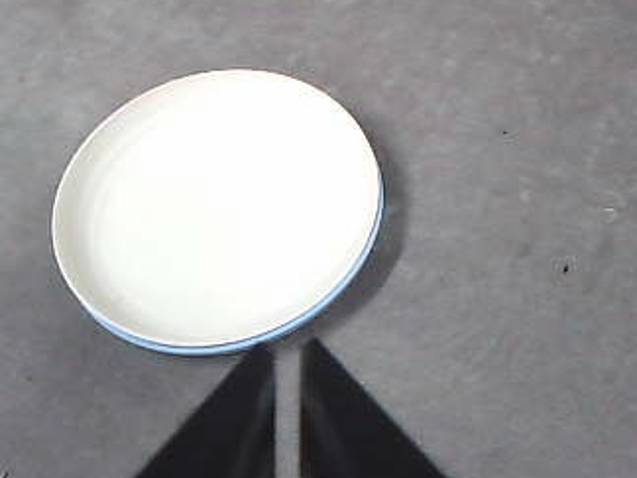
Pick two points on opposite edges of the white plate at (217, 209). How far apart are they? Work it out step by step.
Actual span ≈ 20.1 cm
Edge pixels: (59, 267), (372, 156)
Apparent span = √((372 - 59)² + (267 - 156)²) = 332 px
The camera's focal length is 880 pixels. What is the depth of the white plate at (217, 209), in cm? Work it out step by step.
Distance from the camera = focal length × actual span / apparent span = 880 × 20.1 / 332 = 53.3 cm
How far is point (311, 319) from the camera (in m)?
0.503
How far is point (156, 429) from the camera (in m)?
0.481
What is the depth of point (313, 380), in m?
0.107
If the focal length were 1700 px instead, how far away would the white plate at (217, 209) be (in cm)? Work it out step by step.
Distance from the camera = focal length × actual span / apparent span = 1700 × 20.1 / 332 = 102.9 cm
